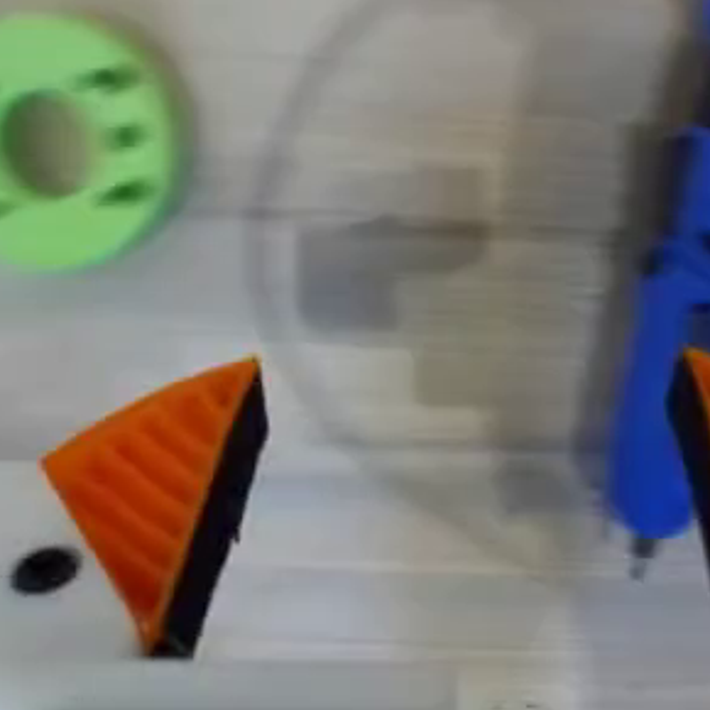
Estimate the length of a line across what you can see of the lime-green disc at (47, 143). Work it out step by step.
Real size ≈ 8.8 cm
Edge pixels: (47, 15), (47, 270)
Size in the image = 270 - 15 = 255 px
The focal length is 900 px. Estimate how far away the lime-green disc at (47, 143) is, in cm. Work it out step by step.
Depth = focal length * real size / size in the image = 900 * 8.8 / 255 = 31.1 cm
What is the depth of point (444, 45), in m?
0.33
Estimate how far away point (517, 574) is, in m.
0.39
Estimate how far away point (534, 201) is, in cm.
34.4
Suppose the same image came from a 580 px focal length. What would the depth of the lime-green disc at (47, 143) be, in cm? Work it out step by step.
Depth = focal length * real size / size in the image = 580 * 8.8 / 255 = 20.0 cm
